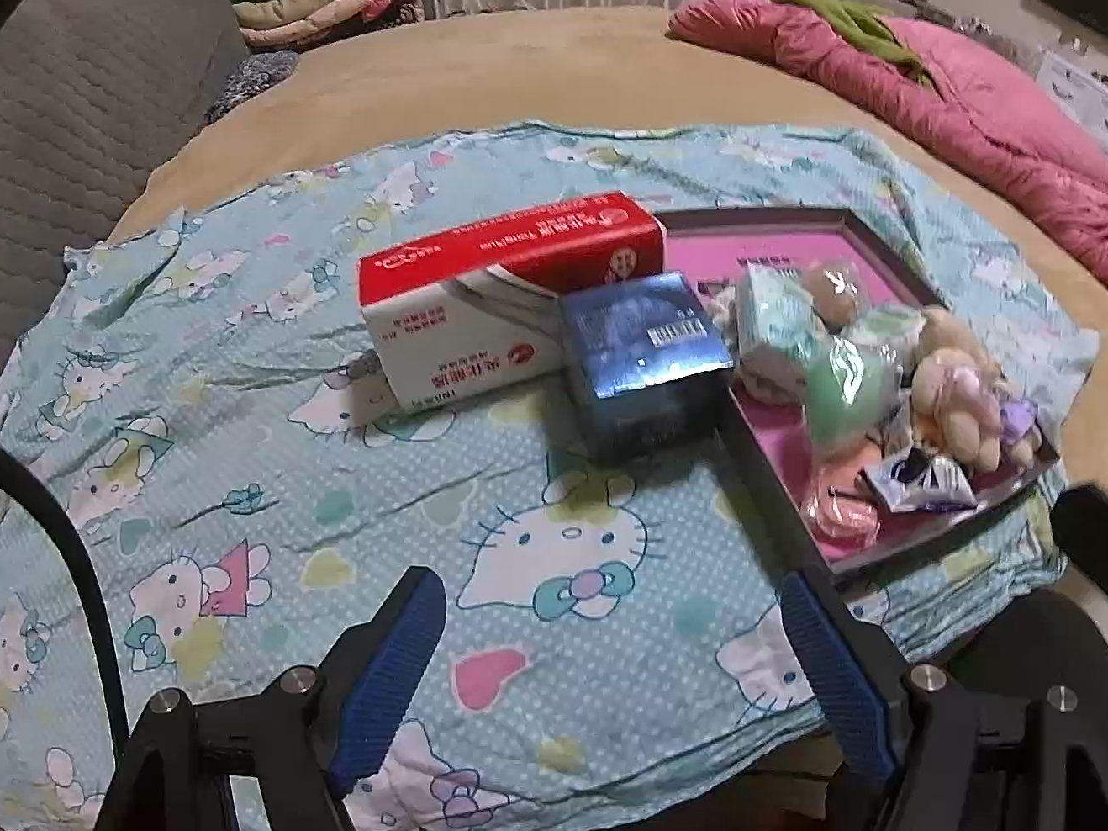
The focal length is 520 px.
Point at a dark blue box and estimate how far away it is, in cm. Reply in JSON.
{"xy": [647, 360], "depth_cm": 25.1}
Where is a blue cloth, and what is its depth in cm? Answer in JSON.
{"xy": [199, 394], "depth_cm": 29.1}
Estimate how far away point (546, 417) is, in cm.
30.7
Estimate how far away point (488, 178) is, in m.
0.489
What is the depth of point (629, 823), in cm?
20.0
